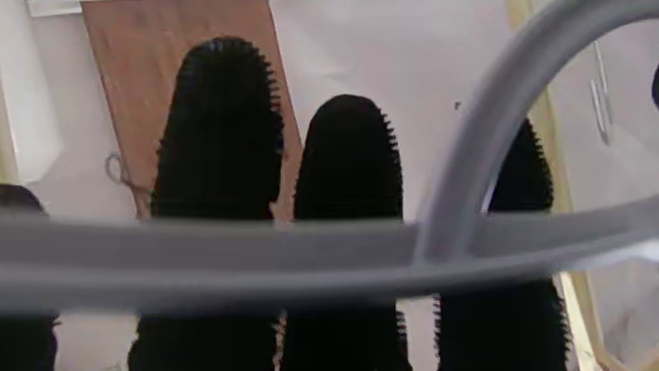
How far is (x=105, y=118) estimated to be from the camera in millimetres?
496

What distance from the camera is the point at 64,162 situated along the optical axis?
1.559 feet

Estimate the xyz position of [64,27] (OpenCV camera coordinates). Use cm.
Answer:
(-19.0, -11.4, 48.2)

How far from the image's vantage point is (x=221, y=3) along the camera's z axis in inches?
21.75

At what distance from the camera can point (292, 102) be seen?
1.944ft

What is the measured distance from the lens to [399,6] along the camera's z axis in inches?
26.83

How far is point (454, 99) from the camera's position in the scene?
2.349 feet

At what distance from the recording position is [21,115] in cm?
45.7

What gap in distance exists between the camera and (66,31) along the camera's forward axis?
1.582 ft

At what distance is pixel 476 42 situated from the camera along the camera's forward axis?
749 mm

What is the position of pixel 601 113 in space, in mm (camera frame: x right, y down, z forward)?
(373, -100, 915)
